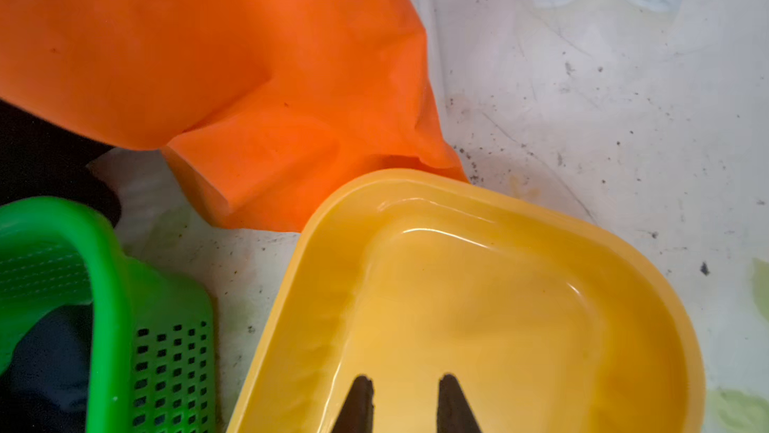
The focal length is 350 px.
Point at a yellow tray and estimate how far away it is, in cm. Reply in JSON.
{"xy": [440, 277], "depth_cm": 20.4}
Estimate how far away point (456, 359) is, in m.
0.195
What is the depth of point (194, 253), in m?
0.254
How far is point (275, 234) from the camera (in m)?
0.240
